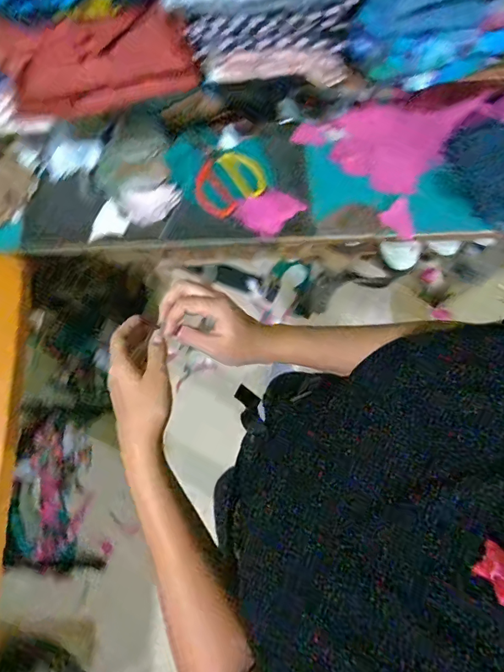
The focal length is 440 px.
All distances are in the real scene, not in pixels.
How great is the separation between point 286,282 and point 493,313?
62.9 centimetres

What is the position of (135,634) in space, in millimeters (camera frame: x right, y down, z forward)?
(-315, 791, 1236)

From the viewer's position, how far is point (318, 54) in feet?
1.79

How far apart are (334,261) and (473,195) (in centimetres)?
33.4

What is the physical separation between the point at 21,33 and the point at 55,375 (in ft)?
3.34

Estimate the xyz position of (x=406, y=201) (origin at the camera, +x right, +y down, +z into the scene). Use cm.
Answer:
(29.6, -26.2, 85.6)

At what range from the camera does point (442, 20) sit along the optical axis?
1.734 feet

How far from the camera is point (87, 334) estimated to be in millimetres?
1369

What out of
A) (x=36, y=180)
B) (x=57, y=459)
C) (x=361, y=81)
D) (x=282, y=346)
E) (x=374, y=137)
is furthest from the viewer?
(x=57, y=459)

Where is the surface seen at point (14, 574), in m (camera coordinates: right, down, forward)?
(-0.605, 0.599, 1.134)

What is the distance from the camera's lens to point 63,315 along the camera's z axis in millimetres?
1314

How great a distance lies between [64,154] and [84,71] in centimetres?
31.8

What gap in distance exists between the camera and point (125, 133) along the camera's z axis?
2.566 ft

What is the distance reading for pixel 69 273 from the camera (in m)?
1.29

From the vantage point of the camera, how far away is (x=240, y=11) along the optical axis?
487 mm

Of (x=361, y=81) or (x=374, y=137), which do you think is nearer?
(x=361, y=81)

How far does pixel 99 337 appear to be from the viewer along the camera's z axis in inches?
54.65

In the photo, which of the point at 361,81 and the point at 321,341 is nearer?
the point at 321,341

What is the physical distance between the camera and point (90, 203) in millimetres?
799

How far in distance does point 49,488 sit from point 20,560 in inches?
7.00

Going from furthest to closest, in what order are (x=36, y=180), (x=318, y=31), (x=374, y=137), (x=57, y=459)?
(x=57, y=459)
(x=374, y=137)
(x=36, y=180)
(x=318, y=31)

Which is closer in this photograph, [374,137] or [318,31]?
[318,31]

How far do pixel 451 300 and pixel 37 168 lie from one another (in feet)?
3.96
